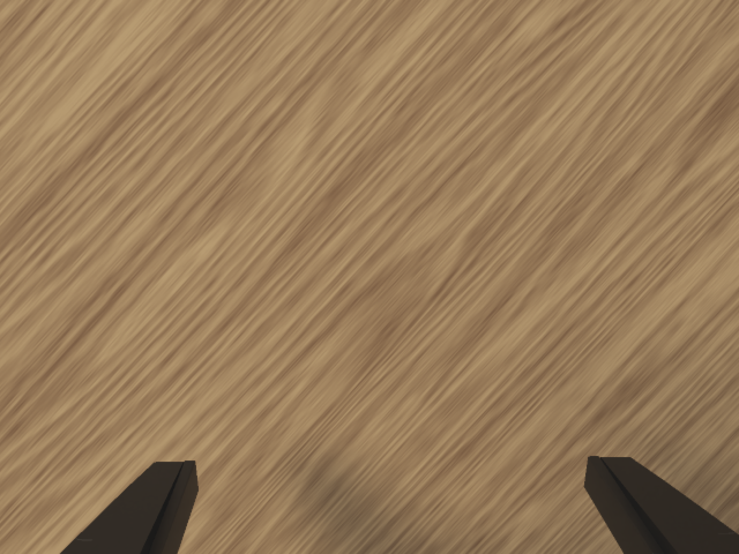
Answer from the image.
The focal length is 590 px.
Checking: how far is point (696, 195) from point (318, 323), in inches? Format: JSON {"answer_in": 4.8}
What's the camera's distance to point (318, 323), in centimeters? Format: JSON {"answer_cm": 17.1}
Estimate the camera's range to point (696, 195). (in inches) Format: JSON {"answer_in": 7.3}
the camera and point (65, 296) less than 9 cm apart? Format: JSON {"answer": false}
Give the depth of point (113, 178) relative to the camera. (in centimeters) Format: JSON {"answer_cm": 15.7}
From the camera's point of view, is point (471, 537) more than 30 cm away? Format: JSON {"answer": false}
